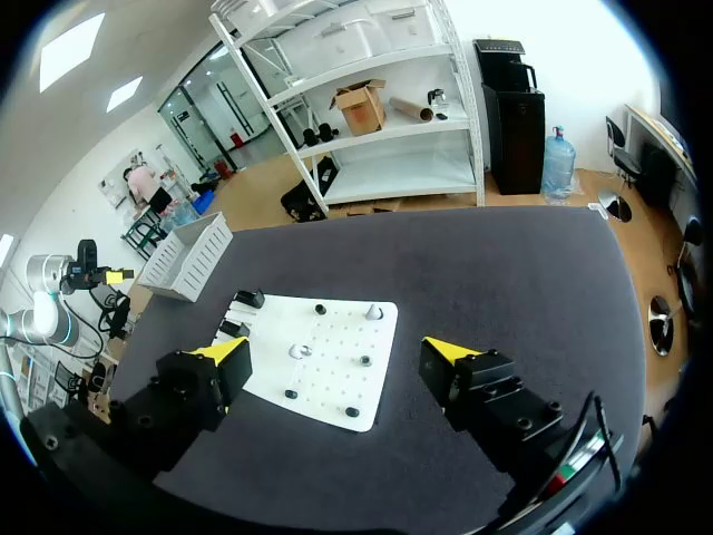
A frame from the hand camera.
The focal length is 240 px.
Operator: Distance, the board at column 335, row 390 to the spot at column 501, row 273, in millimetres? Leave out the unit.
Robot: 249
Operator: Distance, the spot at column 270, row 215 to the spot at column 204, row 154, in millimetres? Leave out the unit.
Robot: 2761
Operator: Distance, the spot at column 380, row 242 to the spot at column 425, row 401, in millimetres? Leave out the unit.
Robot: 244
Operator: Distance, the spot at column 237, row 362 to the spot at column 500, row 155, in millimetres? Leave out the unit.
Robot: 1620
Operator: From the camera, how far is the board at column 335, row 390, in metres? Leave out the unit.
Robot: 0.238
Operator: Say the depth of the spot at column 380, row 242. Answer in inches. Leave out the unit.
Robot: 14.6
